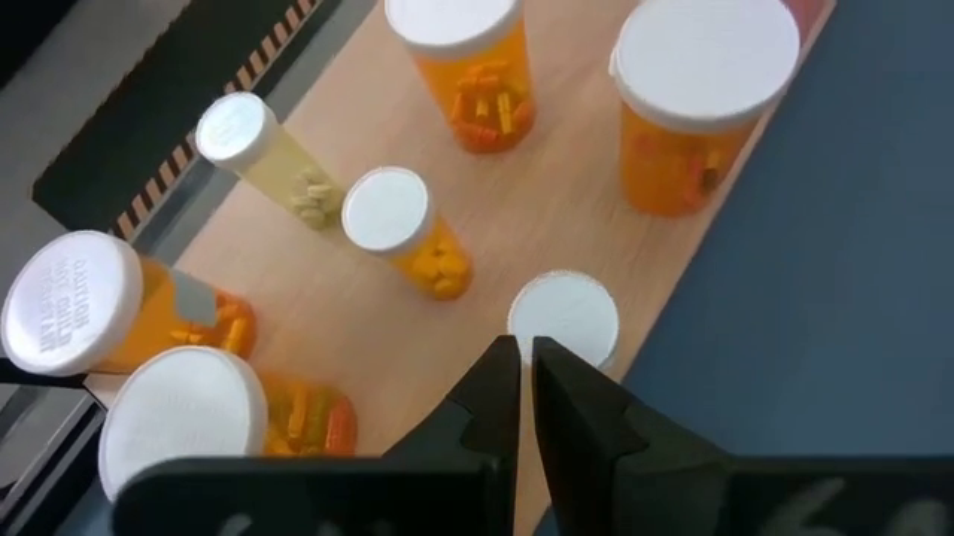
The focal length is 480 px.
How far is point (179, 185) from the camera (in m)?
1.449
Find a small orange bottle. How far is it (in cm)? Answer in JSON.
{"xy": [105, 307], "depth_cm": 14.2}
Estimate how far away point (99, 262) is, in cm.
14.8
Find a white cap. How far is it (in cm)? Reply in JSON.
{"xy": [75, 298], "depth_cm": 14.5}
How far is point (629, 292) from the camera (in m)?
0.175
